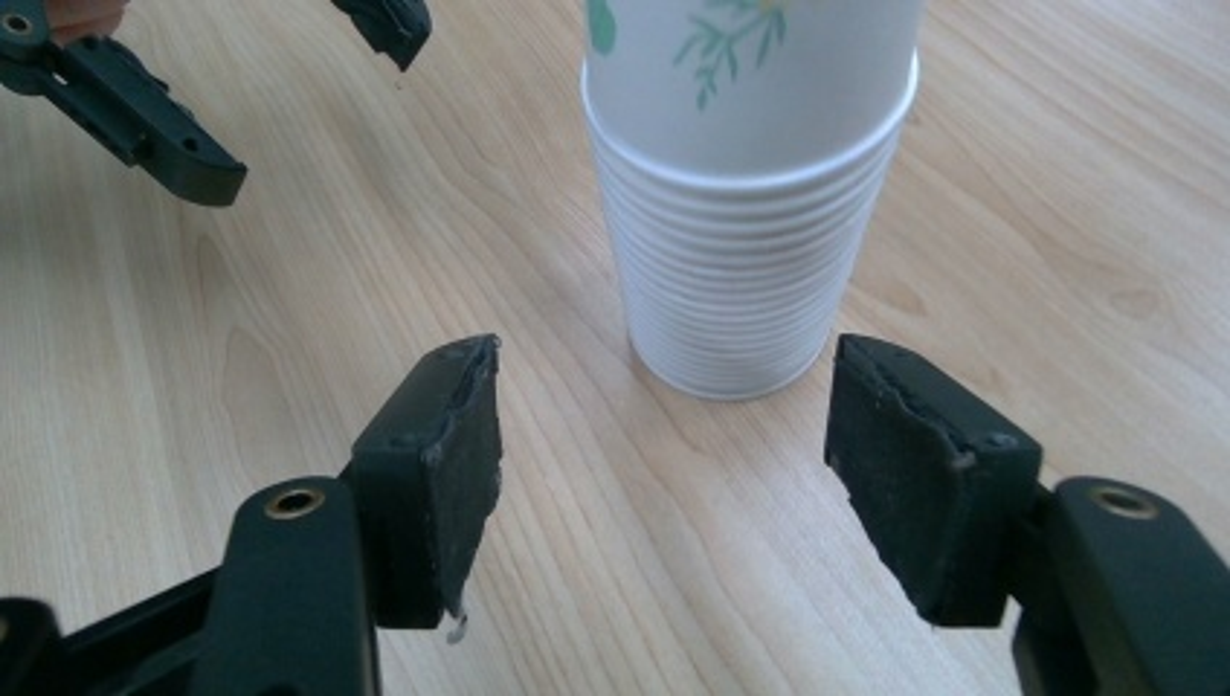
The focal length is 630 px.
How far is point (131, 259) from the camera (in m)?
0.280
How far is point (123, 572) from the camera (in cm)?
21.4
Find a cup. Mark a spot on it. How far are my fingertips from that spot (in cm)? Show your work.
Where the fingertips would meet: pixel (662, 395), depth ≈ 11.2 cm
Cup: pixel (749, 94), depth ≈ 10.8 cm
Forward = object depth - fingertip depth = 10.8 - 11.2 = -0.4 cm
Right of the fingertips ≈ 1.5 cm
Down from the fingertips ≈ -5.2 cm
Straight-line distance = √(forward² + right² + down²) = √((-0.4)² + 1.5² + (-5.2)²) = 5.4 cm
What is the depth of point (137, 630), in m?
0.063
